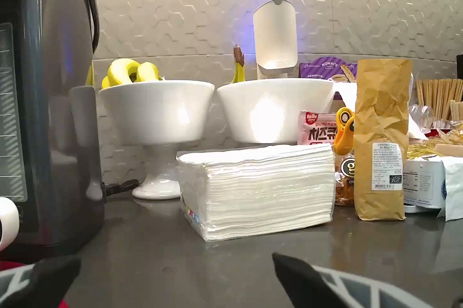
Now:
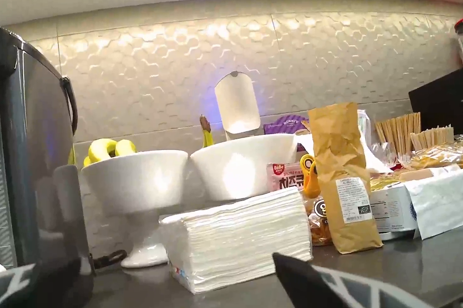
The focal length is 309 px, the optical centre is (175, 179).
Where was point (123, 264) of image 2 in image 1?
[135, 193]
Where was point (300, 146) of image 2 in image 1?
[337, 94]
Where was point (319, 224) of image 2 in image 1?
[342, 184]
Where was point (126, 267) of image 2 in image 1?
[138, 197]
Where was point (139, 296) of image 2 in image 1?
[150, 235]
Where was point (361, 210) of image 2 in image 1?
[392, 179]
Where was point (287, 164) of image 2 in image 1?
[320, 114]
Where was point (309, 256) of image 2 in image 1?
[328, 217]
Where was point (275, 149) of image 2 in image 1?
[310, 95]
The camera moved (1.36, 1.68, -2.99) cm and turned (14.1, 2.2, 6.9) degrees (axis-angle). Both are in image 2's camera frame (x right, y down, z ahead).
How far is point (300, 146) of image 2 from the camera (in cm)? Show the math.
Same point in image 1: (337, 94)
Lens distortion: too large to triangulate
Depth ~ 61.2 cm
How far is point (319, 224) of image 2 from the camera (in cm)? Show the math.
Same point in image 1: (342, 184)
Lens distortion: too large to triangulate
Depth ~ 47.9 cm
